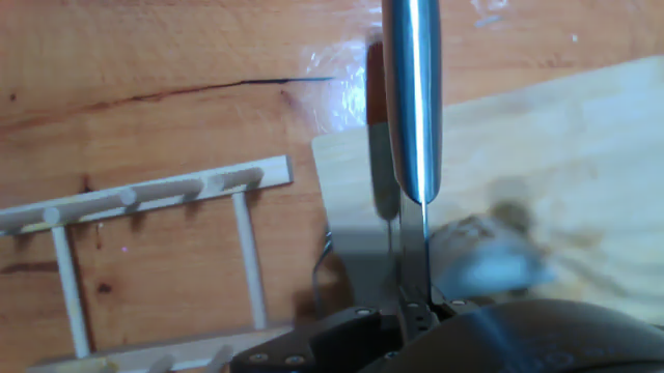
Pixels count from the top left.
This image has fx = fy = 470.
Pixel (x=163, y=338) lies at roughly 33.5 cm from the camera.
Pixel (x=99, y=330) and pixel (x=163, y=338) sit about 4.6 cm from each other.
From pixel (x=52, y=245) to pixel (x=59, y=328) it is 6.0 cm.
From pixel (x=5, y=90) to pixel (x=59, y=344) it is 18.4 cm.
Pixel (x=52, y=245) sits 33.5 cm from the camera.
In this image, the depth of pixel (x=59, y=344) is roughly 33.1 cm.
